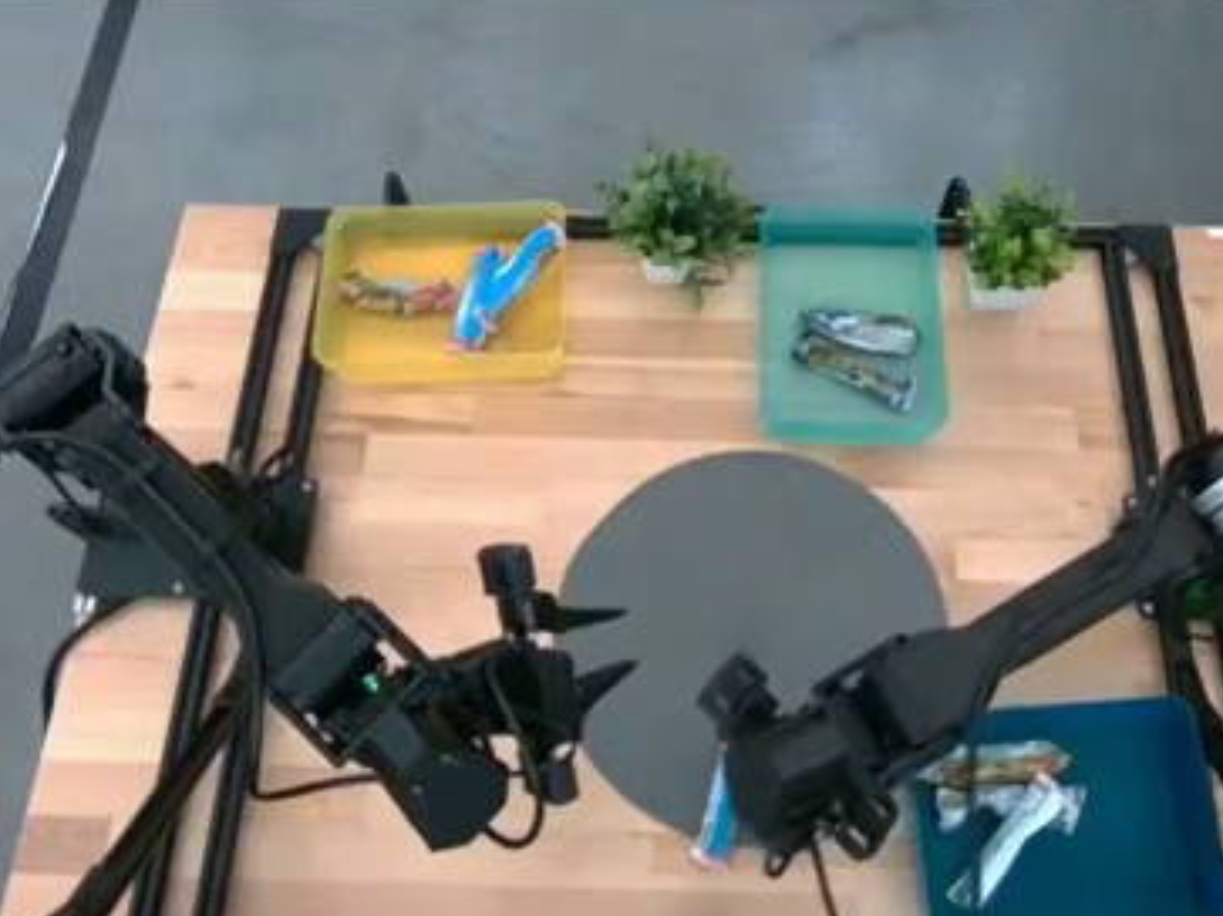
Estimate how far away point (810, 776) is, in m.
0.708
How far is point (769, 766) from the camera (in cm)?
70.0
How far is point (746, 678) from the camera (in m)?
0.845
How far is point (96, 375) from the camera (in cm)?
68.6
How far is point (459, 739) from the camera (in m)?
0.634
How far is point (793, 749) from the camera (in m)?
0.700
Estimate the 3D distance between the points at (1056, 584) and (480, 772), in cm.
37.0
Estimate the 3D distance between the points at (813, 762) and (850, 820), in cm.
15.7
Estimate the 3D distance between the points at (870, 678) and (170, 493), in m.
0.453
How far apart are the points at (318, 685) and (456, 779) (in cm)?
10.1
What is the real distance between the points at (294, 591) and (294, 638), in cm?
2.8
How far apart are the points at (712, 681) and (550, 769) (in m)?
0.155
